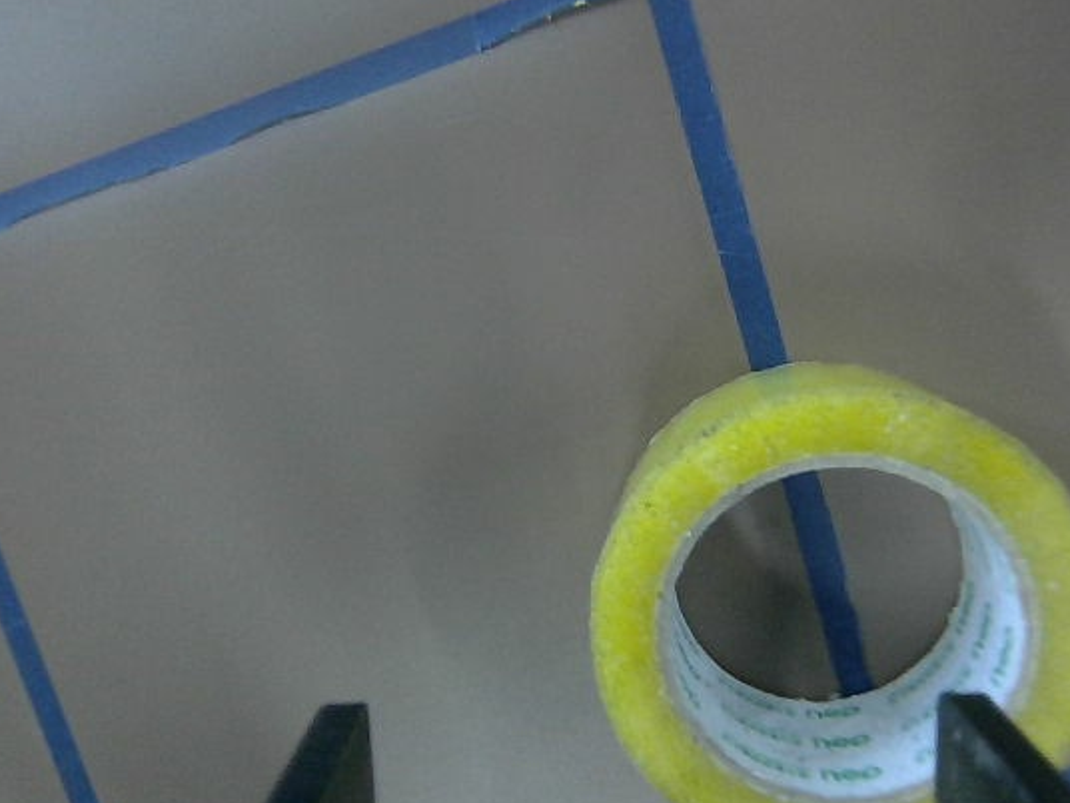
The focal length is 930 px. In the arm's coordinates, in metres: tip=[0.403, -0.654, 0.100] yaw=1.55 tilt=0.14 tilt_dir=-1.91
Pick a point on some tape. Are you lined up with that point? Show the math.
Tape: pixel (803, 782)
Going straight down, the gripper lands at: (662, 619)
Error right in the image ≈ 0.033 m
Error up in the image ≈ -0.042 m
Image right, in the arm's axes = (cos(yaw), sin(yaw)) = (cos(1.55), sin(1.55)) = (0.021, 1.000)
Image up, in the arm's axes = (-sin(yaw), cos(yaw)) = (-1.000, 0.021)
Move = error right * image right + error up * image up = 0.033 * (0.021, 1.000) + (-0.042) * (-1.000, 0.021) = (0.043, 0.032) m
New position = tip + move = (0.403, -0.654) + (0.043, 0.032) = (0.446, -0.622) m
Distance to move = sqrt(0.043^2 + 0.032^2) = 0.054 m
Lined up (within 0.02 m)? 0.054 >= 0.02, so no
